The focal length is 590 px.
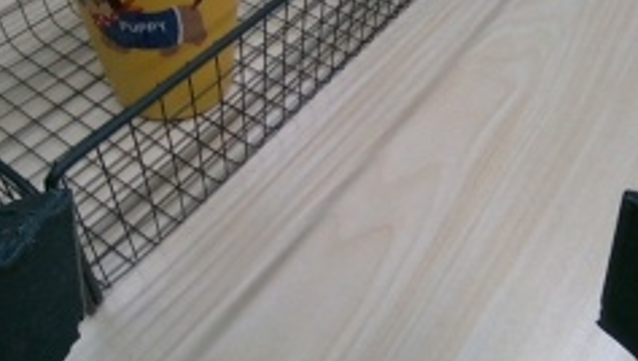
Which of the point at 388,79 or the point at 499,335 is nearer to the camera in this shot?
the point at 499,335

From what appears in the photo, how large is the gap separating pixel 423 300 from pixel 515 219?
5.8 centimetres

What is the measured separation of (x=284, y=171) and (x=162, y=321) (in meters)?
0.08

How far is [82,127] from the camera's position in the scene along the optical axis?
0.27 m

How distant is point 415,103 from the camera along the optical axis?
29.2cm

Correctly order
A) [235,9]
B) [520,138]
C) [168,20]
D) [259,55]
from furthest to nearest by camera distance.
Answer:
1. [259,55]
2. [520,138]
3. [235,9]
4. [168,20]

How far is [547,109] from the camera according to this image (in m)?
0.29

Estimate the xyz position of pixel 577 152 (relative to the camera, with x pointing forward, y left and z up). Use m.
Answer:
(0.280, -0.121, 0.013)

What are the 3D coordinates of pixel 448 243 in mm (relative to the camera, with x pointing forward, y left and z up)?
(244, -53, -26)

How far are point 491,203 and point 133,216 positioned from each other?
0.503ft

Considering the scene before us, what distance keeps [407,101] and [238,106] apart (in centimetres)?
8.4

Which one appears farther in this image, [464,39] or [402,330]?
[464,39]

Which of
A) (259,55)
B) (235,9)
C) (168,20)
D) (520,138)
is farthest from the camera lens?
(259,55)

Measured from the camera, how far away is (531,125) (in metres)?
0.29

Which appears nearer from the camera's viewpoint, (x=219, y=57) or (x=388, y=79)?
(x=219, y=57)

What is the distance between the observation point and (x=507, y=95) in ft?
0.98

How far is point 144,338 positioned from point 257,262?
0.05 metres

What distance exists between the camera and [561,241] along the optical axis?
0.25 m

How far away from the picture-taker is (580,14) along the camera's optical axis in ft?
1.12

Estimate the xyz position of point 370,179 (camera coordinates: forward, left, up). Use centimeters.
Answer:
(26.2, -2.2, 0.1)

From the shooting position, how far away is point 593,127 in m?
0.29

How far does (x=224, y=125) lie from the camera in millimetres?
274

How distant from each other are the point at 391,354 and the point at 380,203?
6.6 cm
